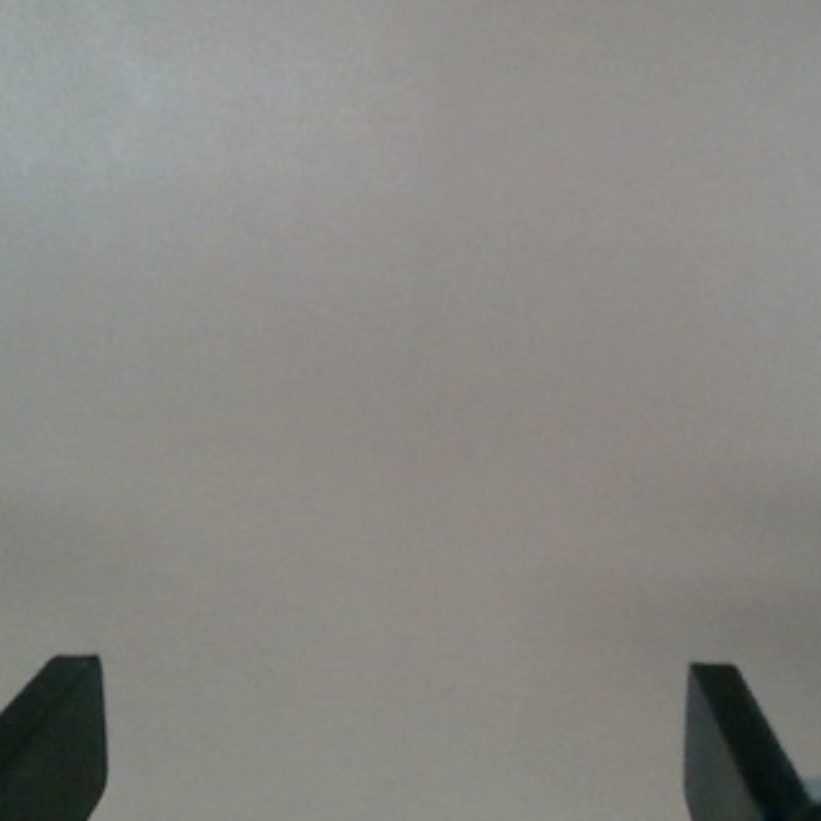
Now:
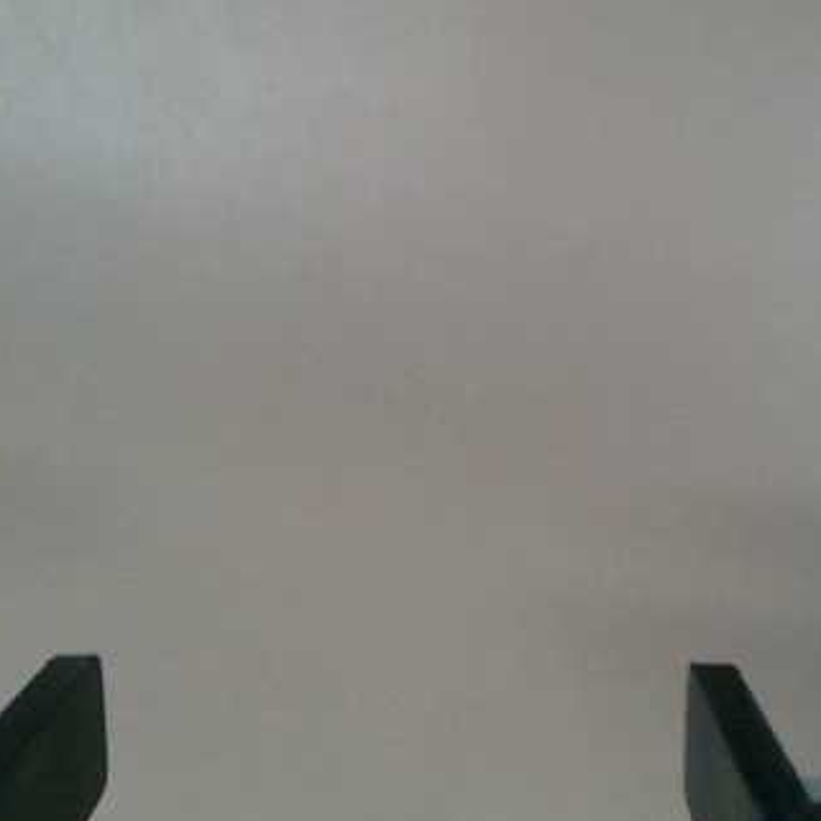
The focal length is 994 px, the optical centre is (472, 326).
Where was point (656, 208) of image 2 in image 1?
[569, 190]
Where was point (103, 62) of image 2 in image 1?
[14, 82]
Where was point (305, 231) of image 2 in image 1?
[225, 235]
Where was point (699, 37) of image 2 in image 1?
[600, 17]
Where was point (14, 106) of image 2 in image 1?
out of view
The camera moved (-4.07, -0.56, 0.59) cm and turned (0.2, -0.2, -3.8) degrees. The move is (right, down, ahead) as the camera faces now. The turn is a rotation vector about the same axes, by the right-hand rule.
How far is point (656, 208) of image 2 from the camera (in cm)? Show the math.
Same point in image 1: (569, 190)
Lens distortion: small
Without the rotation = (569, 190) rotated by (-0.2, 0.2, 3.8) degrees = (581, 200)
Shift in x = 581 − 656 = -75 px
Pixels from centre = 581 − 472 = 109 px
Depth = (focal length × move right − pixels from centre × move ahead) ÷ shift = (994 × (-4.07) − 109 × 0.59) ÷ (-75) = (-4045.58 − 64.31) ÷ (-75) = -4109.89 ÷ (-75) = 54.8 cm
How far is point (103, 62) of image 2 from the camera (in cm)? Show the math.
Same point in image 1: (14, 82)
Lens distortion: small
Without the rotation = (14, 82) rotated by (-0.2, 0.2, 3.8) degrees = (36, 56)
Shift in x = 36 − 103 = -67 px
Pixels from centre = 36 − 472 = -436 px
Depth = (focal length × move right − pixels from centre × move ahead) ÷ shift = (994 × (-4.07) − (-436) × 0.59) ÷ (-67) = (-4045.58 − (-257.24)) ÷ (-67) = -3788.34 ÷ (-67) = 56.5 cm
